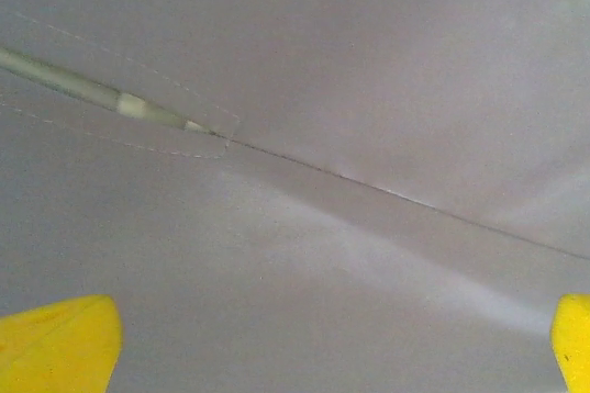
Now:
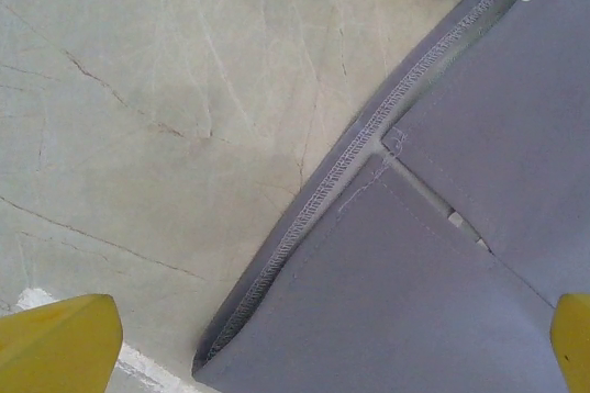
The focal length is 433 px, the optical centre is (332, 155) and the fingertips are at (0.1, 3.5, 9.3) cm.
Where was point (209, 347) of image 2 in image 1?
out of view
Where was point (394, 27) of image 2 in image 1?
out of view
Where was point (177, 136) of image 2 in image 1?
out of view
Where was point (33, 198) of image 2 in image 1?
out of view
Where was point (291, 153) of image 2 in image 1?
out of view
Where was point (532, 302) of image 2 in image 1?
[309, 181]
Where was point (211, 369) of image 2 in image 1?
out of view
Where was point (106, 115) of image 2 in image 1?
out of view
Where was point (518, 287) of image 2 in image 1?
[278, 168]
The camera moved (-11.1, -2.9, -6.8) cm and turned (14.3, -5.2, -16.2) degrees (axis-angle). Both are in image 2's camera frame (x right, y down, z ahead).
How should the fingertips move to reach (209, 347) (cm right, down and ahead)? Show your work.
Match in image 1: out of view, so can't triangulate
Estimated depth ≈ 17.7 cm
Right of the camera = (x - centre x) · depth / focal length = (209 - 332) · 17.7 / 433 = -5.0 cm
Down from the camera = (y - centre y) · depth / focal length = (347 - 155) · 17.7 / 433 = 7.8 cm
From the fingertips = (right, down, depth) - fingertips = (-5.0, 7.8, 17.7) - (0.1, 3.5, 9.3) = (-5.1, 4.3, 8.4) cm
Between the fingers? no
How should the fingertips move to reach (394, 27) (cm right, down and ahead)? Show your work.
Match in image 1: out of view, so can't triangulate
Estimated depth ≈ 19.3 cm
Right of the camera = (x - centre x) · depth / focal length = (394 - 332) · 19.3 / 433 = 2.8 cm
Down from the camera = (y - centre y) · depth / focal length = (27 - 155) · 19.3 / 433 = -5.7 cm
From the fingertips = (right, down, depth) - fingertips = (2.8, -5.7, 19.3) - (0.1, 3.5, 9.3) = (2.7, -9.2, 10.0) cm
Between the fingers? no
